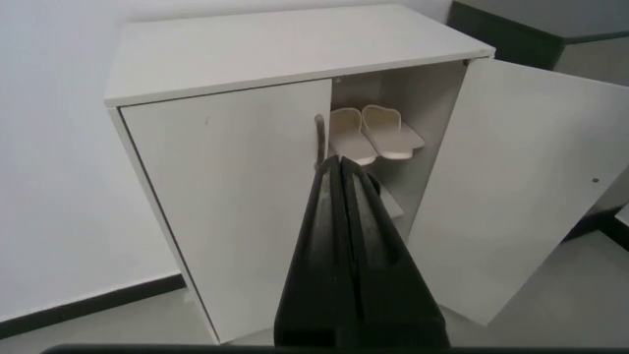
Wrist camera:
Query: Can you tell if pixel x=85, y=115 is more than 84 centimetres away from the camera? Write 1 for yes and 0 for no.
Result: 0
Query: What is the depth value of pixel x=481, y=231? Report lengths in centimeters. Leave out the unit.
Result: 67.2
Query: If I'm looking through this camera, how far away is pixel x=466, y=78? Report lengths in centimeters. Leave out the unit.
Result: 50.7
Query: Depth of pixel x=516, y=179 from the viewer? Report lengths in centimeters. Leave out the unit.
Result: 56.9
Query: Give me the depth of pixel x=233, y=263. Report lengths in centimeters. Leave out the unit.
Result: 58.0
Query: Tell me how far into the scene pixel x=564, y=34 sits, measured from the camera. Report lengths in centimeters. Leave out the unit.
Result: 53.6
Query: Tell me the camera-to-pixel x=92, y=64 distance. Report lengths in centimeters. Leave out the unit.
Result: 57.0
